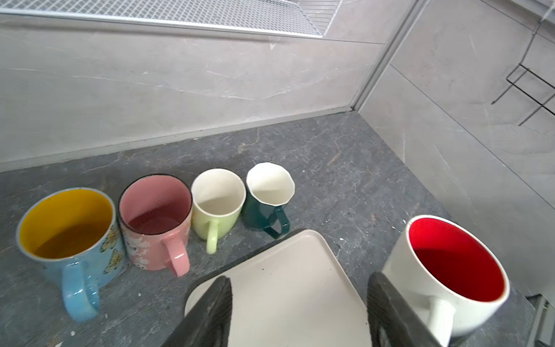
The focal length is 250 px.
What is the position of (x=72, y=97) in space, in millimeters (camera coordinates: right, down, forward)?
(-335, -118, 433)

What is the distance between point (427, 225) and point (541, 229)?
0.613 m

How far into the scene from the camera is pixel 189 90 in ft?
1.729

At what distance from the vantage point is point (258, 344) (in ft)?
1.291

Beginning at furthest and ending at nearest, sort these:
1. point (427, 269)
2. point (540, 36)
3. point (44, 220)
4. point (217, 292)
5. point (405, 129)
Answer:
point (405, 129) → point (540, 36) → point (44, 220) → point (427, 269) → point (217, 292)

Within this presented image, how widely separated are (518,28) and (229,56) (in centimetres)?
67.4

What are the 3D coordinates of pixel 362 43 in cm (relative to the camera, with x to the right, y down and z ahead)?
(25.2, -36.1, 68.9)

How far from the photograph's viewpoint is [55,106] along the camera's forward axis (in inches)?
17.01

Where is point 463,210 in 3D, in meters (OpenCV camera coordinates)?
(0.564, 0.104, 0.715)

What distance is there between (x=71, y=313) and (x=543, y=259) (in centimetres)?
93.6

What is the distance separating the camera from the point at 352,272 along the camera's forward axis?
50.5 cm

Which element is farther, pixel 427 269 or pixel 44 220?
pixel 44 220

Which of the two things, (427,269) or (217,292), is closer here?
(217,292)

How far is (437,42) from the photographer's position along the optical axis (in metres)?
0.651

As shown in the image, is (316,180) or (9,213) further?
(316,180)

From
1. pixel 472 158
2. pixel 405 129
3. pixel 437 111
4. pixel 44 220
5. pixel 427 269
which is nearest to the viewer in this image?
pixel 427 269

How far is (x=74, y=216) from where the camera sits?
35.3 centimetres

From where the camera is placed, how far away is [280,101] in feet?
2.287

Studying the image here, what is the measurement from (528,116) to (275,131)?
628 mm

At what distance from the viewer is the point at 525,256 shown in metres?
0.618

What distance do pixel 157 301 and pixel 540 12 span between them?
0.886 metres

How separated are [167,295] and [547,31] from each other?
35.04 inches

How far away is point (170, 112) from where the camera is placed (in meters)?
0.546
